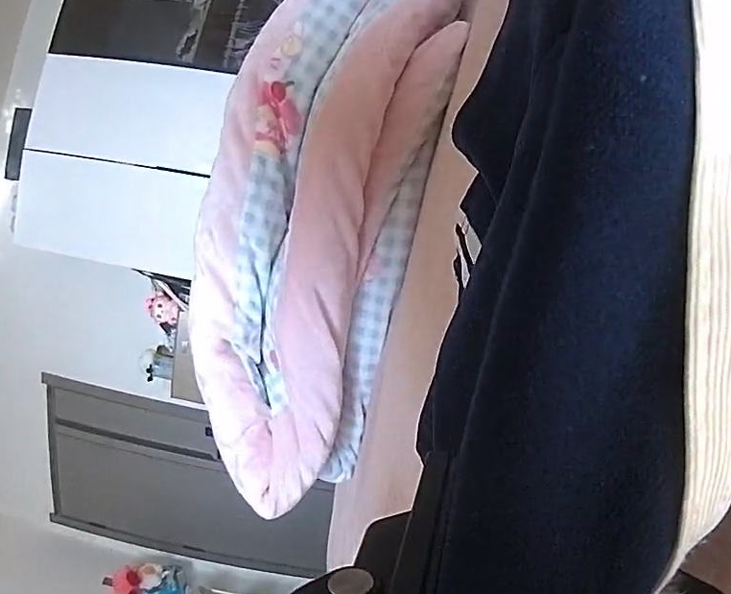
Q1. Is the surface at (169, 314) less than 1.1m away from where the picture was taken? Write 1 for yes and 0 for no.
A1. 0

Q2. Check: the thick navy fabric at (609, 195) nearer than 0.027m to camera? Write 1 for yes and 0 for no. (Use 'absent' if it's out of view.)
A2. 0

Q3. Distance from the surface at (7, 366) to the surface at (116, 534), in m? Digits only.
A3. 1.05

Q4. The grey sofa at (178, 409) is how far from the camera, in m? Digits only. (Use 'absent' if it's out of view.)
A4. absent

